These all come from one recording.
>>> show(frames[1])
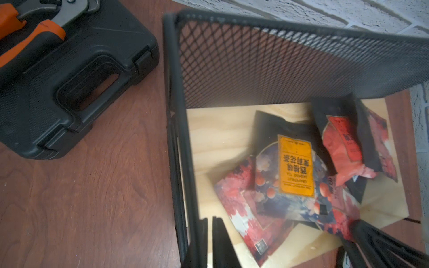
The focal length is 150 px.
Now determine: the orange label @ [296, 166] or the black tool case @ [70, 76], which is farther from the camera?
The black tool case

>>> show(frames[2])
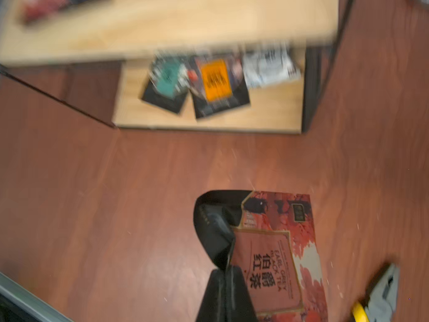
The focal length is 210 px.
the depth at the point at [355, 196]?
~24.5cm

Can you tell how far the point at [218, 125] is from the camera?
~30.3cm

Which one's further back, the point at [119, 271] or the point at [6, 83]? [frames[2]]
The point at [6, 83]

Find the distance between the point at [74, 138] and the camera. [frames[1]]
~22.5cm

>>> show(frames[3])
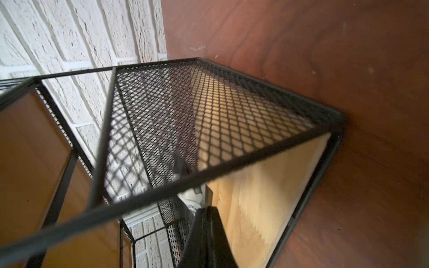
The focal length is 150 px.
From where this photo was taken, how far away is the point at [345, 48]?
~6.0cm

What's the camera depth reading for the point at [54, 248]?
~11.2cm

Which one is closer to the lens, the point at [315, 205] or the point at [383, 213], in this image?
The point at [383, 213]

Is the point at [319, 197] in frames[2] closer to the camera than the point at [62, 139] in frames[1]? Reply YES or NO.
NO

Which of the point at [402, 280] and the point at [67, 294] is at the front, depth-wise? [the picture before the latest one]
The point at [402, 280]

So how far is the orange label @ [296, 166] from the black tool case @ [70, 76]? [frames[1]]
~30.4cm

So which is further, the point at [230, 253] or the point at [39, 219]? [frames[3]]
The point at [39, 219]

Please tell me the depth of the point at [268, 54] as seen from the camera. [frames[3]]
~9.4cm

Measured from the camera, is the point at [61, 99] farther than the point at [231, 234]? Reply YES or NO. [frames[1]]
YES

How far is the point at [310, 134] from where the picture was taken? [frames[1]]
~17.2cm

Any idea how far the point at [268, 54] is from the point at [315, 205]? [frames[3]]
~8.9cm

